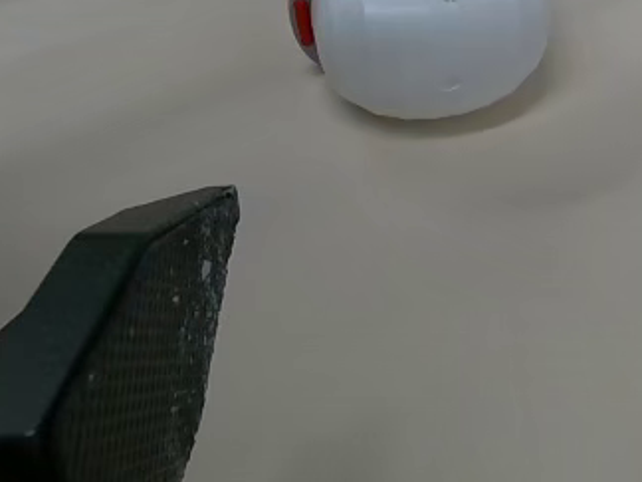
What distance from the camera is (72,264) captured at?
0.07 m

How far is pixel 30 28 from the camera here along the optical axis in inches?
10.19

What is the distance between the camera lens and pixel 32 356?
66 millimetres

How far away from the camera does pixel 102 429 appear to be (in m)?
0.07

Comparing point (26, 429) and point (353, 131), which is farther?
point (353, 131)

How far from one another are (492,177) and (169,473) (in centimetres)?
13.0

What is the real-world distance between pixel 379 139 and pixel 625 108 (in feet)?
0.22

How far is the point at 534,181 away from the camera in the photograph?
0.618ft

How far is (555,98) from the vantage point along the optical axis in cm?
20.4

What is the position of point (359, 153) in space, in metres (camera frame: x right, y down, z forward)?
(0.011, -0.023, 0.204)

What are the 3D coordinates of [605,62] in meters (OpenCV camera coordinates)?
(0.081, -0.051, 0.210)

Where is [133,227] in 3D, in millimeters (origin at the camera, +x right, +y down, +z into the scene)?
(-18, -2, 80)

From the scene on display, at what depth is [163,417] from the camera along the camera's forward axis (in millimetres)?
80

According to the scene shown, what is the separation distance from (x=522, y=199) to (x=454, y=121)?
0.03 metres

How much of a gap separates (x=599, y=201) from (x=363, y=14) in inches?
2.91

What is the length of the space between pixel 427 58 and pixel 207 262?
0.374 feet

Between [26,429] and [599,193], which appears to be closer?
[26,429]

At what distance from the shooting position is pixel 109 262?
74mm

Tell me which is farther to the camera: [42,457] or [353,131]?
[353,131]

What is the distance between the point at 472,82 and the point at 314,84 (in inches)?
2.01

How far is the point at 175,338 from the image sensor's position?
0.271 feet
